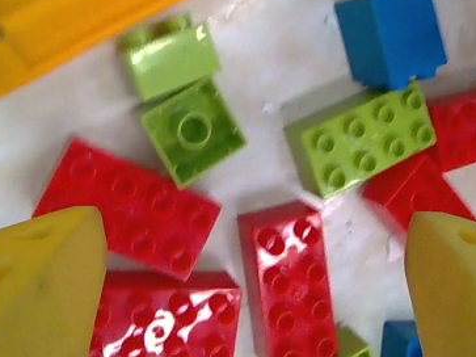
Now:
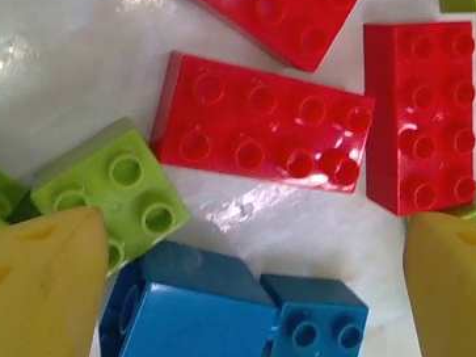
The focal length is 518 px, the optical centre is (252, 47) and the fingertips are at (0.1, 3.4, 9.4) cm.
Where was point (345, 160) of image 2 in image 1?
[221, 347]
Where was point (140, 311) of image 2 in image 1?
out of view
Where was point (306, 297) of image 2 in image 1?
out of view
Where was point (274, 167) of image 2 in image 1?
out of view
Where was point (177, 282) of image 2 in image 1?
out of view
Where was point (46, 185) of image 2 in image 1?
out of view
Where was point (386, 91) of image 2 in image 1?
[255, 276]
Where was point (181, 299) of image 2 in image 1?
out of view
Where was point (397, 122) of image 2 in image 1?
[264, 304]
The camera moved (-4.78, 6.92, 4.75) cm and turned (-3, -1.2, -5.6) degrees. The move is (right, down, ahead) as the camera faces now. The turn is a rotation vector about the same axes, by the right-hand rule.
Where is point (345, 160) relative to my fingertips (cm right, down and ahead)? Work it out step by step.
Same point in image 1: (221, 347)
Lens distortion: small
With the camera's turn undone = (221, 347) rotated by (3, 1.2, 5.6) degrees = (206, 308)
Parallax in y = 308 - 160 = 148 px
Pixels from centre = 308 - 47 = 261 px
Depth = (focal length * move down - pixels from centre * move ahead) / parallax = (518 * 6.92 - 261 * 4.75) / 148 = (3584.56 - 1239.75) / 148 = 2344.81 / 148 = 15.8 cm
Right of the camera = (x - centre x) * depth / focal length = (345 - 252) * 15.8 / 518 = 2.8 cm
Down from the camera = (y - centre y) * depth / focal length = (160 - 47) * 15.8 / 518 = 3.4 cm
Offset = (right, down, depth) - fingertips = (2.8, 3.4, 15.8) - (0.1, 3.4, 9.4) = (2.7, 0.0, 6.4) cm
Between the fingers? no
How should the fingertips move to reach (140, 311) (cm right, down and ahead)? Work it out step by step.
Same point in image 1: out of view, so can't triangulate
Depth by eye ≈ 13.0 cm
Right of the camera = (x - centre x) * depth / focal length = (140 - 252) * 13.0 / 518 = -2.8 cm
Down from the camera = (y - centre y) * depth / focal length = (311 - 47) * 13.0 / 518 = 6.6 cm
Offset = (right, down, depth) - fingertips = (-2.8, 6.6, 13.0) - (0.1, 3.4, 9.4) = (-2.9, 3.2, 3.6) cm
Between the fingers? no
